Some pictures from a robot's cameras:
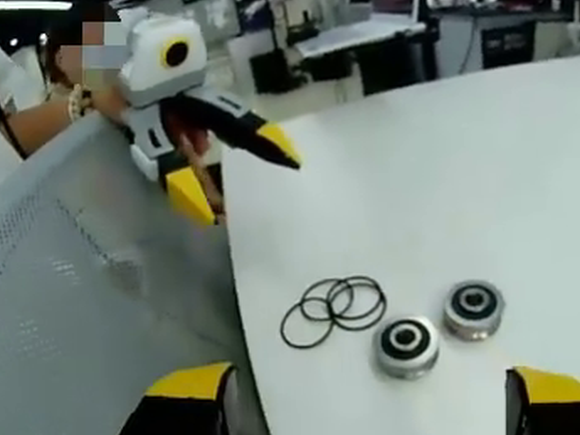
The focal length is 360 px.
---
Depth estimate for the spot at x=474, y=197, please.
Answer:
12.4 inches
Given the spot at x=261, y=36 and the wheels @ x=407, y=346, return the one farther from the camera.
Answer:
the spot at x=261, y=36
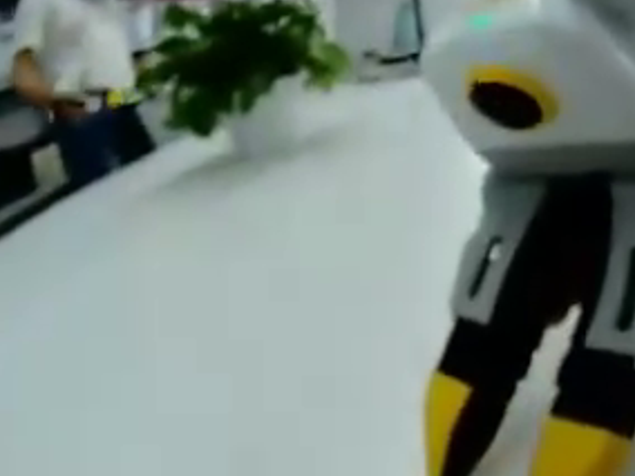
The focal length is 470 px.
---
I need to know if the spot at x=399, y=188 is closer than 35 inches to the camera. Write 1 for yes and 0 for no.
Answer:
1
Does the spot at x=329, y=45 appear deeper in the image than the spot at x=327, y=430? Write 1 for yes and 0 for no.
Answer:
1
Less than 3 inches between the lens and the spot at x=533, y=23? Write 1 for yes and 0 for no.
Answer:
0
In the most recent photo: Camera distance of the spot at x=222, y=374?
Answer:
10.2 inches
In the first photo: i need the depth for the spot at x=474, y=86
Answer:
22.5 inches
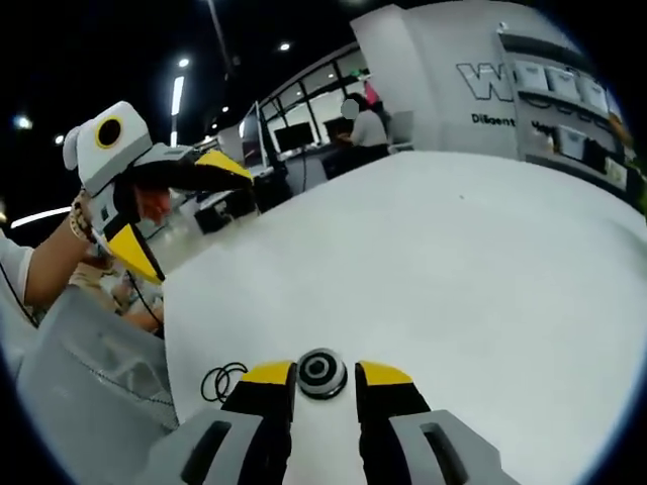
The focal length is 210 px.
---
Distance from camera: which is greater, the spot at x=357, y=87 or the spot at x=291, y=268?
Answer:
the spot at x=357, y=87
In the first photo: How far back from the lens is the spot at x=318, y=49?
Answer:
25.5 inches
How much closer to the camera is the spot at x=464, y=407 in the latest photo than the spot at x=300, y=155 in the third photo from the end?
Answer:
15.5 inches
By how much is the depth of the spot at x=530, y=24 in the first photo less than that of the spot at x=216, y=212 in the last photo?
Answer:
69.1 inches
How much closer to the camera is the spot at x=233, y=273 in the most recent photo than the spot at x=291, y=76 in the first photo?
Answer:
125.8 inches
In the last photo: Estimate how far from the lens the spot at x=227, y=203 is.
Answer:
126.1 inches
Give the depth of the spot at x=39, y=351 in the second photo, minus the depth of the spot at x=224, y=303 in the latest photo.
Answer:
2.1 inches
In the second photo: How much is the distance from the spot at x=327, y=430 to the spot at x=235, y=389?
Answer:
2.6 inches
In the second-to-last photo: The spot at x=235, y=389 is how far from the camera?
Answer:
9.6 inches
